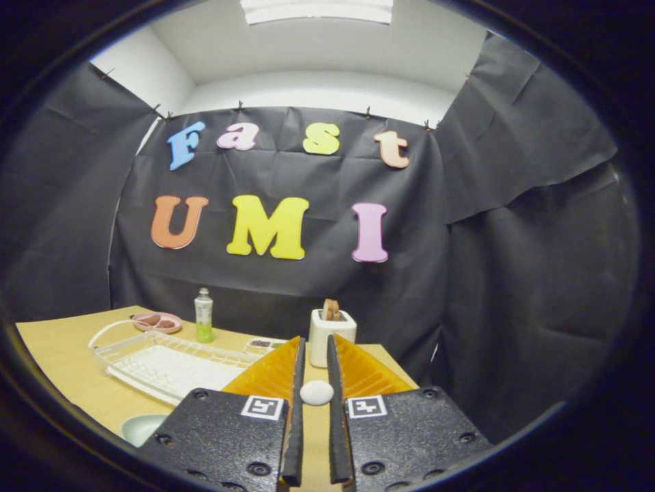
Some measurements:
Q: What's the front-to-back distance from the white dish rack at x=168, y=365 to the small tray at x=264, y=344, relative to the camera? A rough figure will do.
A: Approx. 14 inches.
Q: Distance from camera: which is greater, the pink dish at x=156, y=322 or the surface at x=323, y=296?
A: The surface at x=323, y=296.
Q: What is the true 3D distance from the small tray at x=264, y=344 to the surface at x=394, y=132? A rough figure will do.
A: Approx. 56 inches.
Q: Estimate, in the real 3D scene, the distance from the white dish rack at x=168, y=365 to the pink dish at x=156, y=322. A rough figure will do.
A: Approx. 16 inches.
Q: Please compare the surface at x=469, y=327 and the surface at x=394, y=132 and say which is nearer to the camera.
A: The surface at x=469, y=327.
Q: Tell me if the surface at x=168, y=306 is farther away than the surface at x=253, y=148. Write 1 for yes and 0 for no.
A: 0
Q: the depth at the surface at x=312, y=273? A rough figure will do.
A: Approx. 38 inches.
